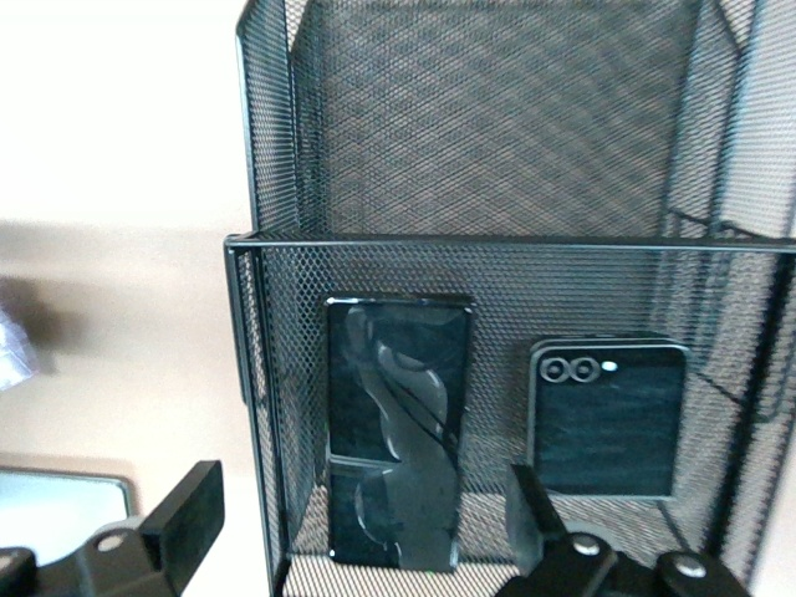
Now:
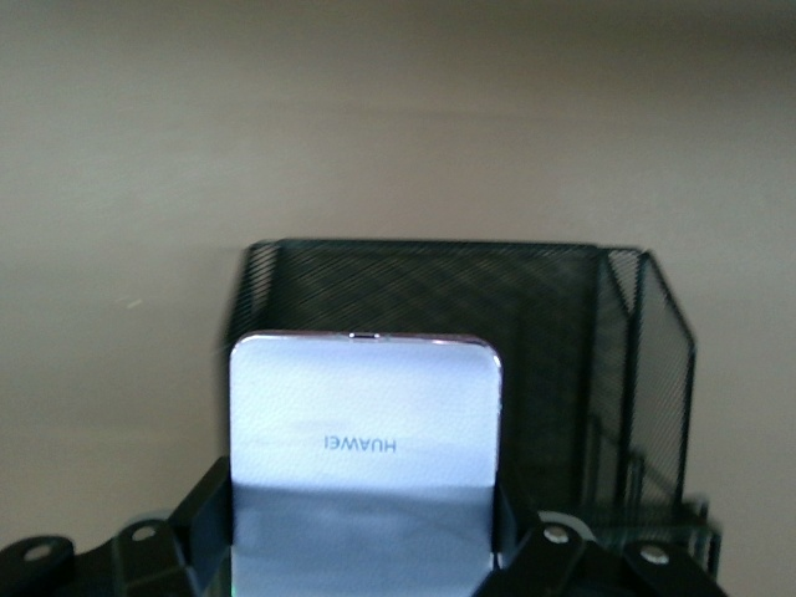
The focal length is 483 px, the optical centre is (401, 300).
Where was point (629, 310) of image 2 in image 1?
[739, 40]
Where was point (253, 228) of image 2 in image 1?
out of view
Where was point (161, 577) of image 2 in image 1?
on the gripper
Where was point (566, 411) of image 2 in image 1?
[642, 199]
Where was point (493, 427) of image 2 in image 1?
moved
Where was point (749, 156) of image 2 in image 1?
out of view
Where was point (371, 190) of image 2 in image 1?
out of view
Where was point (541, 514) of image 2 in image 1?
on the gripper
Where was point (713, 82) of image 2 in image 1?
out of view
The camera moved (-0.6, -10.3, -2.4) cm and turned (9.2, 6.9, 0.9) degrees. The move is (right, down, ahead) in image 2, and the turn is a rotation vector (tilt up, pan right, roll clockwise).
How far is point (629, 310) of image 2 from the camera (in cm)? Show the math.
In image 1: (739, 40)
Lens distortion: small
With the camera's turn undone = (739, 40) rotated by (-9.2, -6.9, -0.9) degrees = (637, 142)
Parallax in y = 142 - 310 = -168 px
Pixels from centre = 142 - 300 = -158 px
Depth = (focal length * move down - pixels from centre * move ahead) / parallax = (483 * (-10.3) - (-158) * (-2.4)) / (-168) = (-4974.9 - 379.2) / (-168) = -5354.1 / (-168) = 31.9 cm
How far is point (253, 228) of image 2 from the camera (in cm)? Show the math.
In image 1: out of view, so can't triangulate
Estimated depth ≈ 34.8 cm
